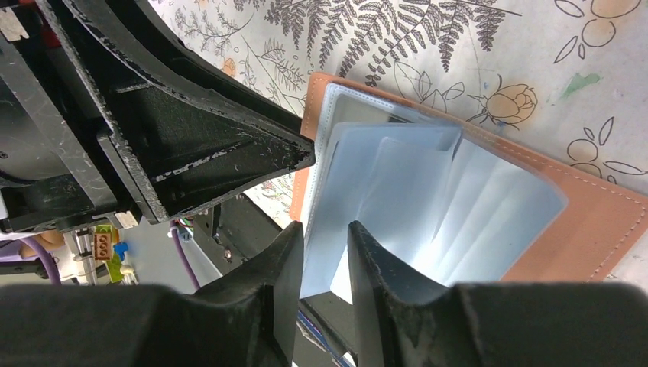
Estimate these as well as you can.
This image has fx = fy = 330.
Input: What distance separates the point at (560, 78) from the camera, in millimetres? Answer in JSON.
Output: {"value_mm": 124}
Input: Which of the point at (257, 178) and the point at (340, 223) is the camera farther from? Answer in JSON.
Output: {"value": "point at (257, 178)"}
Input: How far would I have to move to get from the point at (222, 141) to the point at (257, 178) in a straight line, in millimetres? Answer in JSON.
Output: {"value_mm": 26}
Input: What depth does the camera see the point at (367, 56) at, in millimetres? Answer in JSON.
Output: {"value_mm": 180}
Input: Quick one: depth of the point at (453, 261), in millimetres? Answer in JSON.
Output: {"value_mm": 159}
